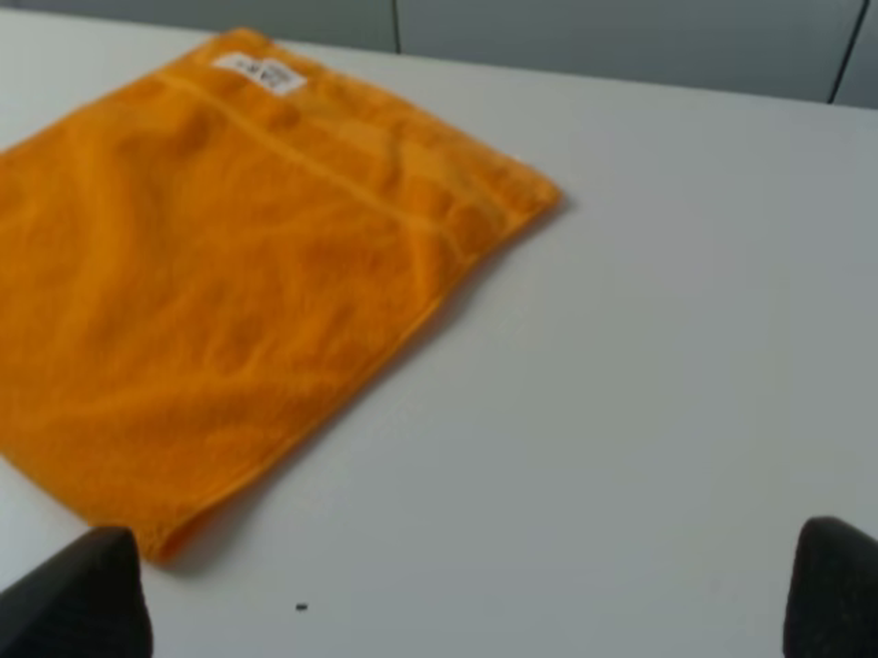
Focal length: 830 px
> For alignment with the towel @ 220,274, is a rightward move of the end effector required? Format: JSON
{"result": false}
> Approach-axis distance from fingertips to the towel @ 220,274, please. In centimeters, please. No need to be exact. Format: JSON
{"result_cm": 37}
